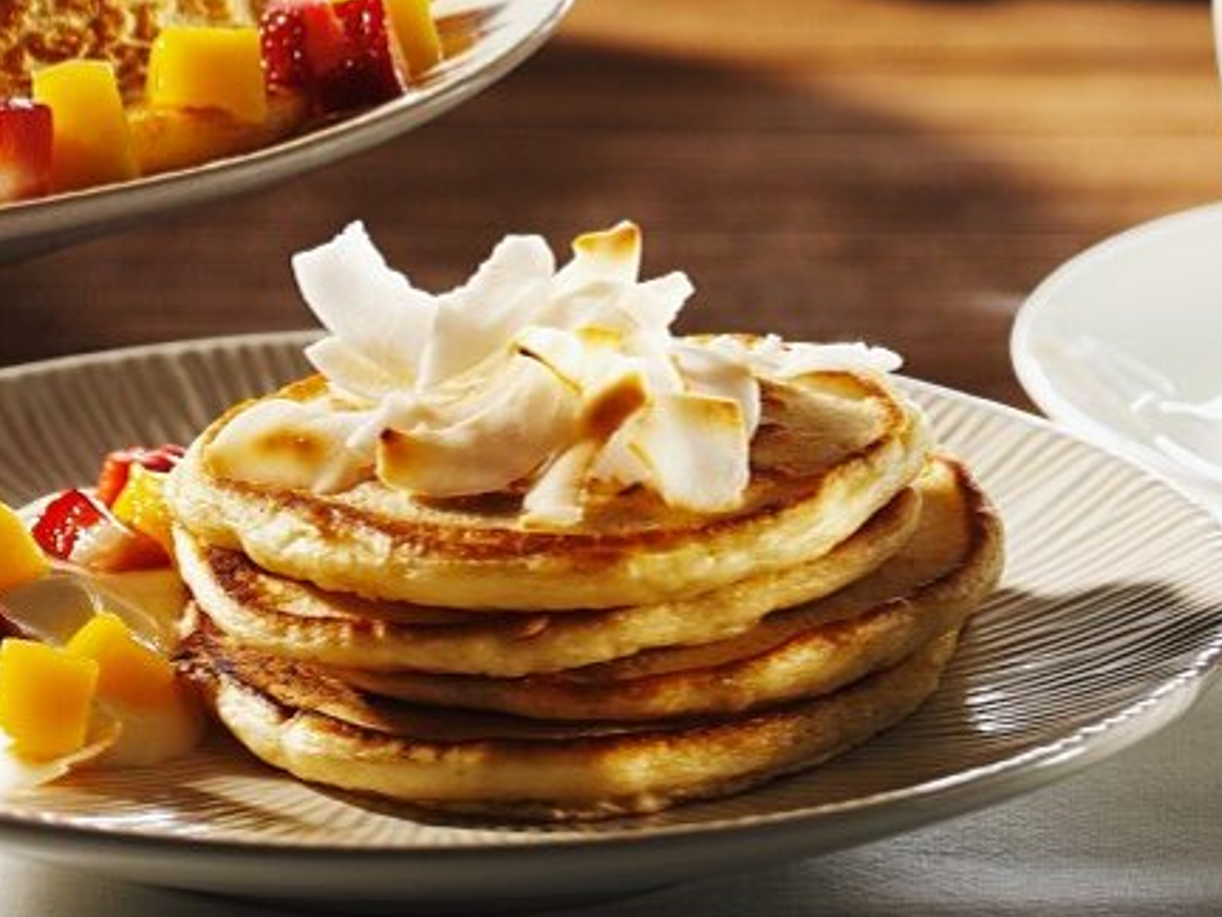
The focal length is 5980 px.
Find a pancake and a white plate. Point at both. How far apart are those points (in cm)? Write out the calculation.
Pancake: at (536, 748), depth ≈ 73.3 cm
White plate: at (281, 836), depth ≈ 71.9 cm
Gap in the image plane ≈ 3.2 cm
Depth gap = 73.3 - 71.9 = 1.4 cm
Distance = √(gap in the image plane² + depth gap²) = √(3.2² + 1.4²) = 3.5 cm
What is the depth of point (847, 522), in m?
0.75
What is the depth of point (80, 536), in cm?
80.7
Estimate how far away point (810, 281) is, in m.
0.99
